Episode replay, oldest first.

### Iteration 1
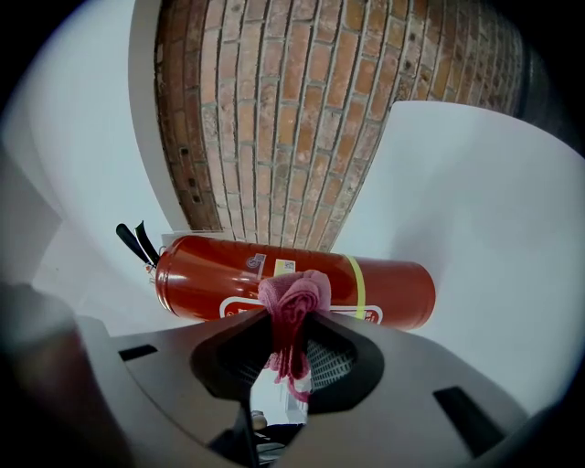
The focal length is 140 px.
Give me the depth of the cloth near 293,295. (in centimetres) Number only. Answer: 9.6
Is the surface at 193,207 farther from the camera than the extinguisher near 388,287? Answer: yes
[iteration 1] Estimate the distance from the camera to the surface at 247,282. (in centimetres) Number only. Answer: 13.8
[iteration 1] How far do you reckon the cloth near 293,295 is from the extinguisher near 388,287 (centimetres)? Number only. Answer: 13.5

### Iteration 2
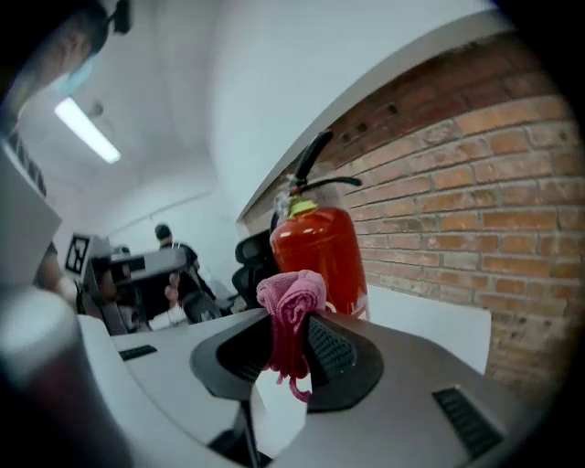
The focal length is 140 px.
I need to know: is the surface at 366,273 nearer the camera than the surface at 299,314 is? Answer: no
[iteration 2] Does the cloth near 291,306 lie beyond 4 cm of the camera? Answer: yes
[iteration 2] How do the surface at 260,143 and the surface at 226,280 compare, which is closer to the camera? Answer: surface at 260,143

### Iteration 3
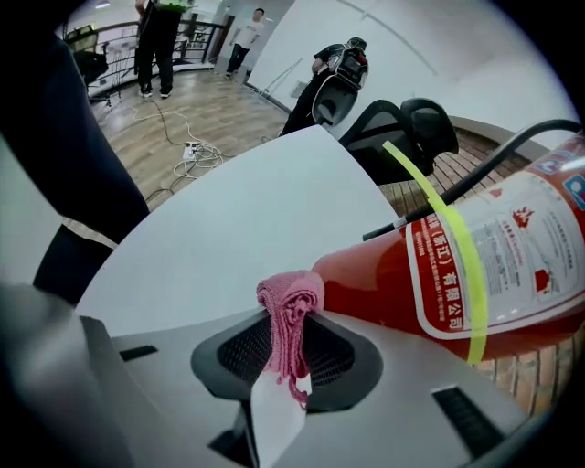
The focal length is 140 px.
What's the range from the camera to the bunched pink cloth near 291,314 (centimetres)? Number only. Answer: 9.2
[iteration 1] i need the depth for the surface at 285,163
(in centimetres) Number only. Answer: 40.1

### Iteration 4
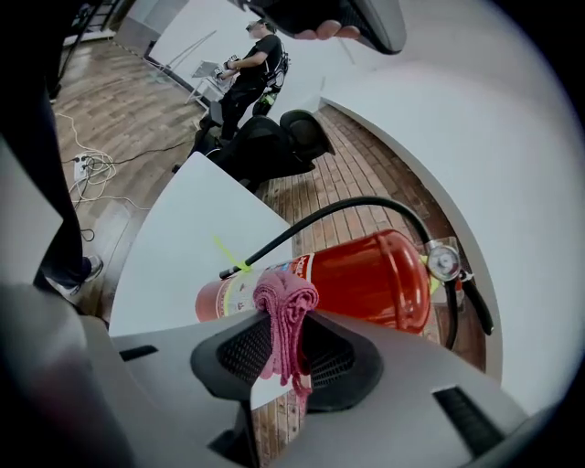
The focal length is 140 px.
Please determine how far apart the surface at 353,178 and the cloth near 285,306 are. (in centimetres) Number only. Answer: 82.3
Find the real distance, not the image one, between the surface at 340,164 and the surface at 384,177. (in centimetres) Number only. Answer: 32.8
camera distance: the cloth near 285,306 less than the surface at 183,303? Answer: yes

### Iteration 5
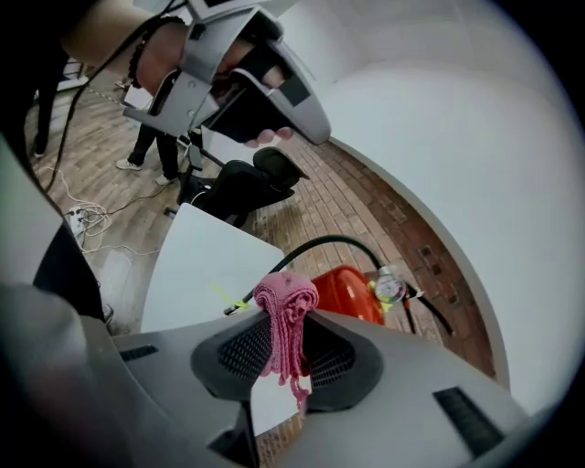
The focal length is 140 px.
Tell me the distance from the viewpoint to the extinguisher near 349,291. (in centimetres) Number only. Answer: 15.6
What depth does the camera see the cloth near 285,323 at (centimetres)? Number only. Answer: 9.2

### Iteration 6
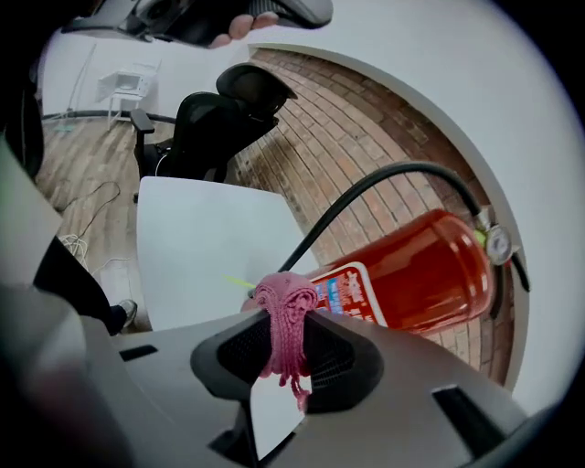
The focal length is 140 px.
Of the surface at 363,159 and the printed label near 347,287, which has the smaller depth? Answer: printed label near 347,287
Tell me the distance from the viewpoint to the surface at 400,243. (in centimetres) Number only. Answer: 11.1
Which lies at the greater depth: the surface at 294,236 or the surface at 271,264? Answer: surface at 294,236
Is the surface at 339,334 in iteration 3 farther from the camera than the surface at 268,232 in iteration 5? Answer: no
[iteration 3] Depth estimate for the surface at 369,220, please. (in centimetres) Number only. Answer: 31.0
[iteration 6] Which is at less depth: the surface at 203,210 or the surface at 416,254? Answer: surface at 416,254
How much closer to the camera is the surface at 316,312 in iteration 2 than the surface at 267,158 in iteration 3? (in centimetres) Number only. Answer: 11.3
